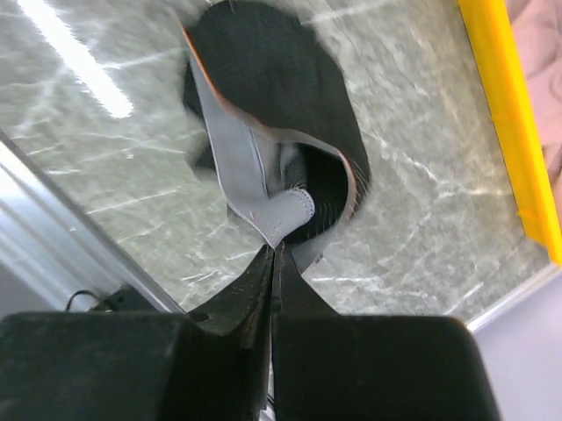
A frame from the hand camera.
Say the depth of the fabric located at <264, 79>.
About 11.2 in.

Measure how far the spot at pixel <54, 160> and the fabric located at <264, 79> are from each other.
About 8.7 in.

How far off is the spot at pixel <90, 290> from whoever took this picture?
About 14.7 in.

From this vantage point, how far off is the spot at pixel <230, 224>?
About 14.8 in.

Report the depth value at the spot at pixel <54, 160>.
About 13.0 in.

